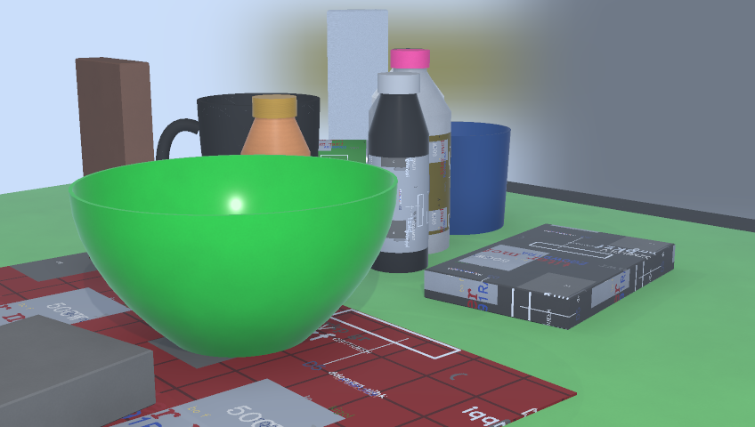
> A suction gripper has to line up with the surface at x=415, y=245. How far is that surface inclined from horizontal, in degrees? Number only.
90
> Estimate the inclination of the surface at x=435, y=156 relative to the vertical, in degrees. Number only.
0
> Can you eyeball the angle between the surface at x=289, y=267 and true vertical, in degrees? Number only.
22
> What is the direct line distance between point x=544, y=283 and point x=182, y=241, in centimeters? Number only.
23.9
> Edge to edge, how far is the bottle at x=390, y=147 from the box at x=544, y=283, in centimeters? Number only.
3.9
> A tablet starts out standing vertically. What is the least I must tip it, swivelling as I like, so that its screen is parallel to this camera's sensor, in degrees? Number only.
13
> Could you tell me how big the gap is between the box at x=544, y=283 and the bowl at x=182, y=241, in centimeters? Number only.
5.9
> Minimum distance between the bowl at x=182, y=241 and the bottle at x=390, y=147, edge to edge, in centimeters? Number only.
6.4
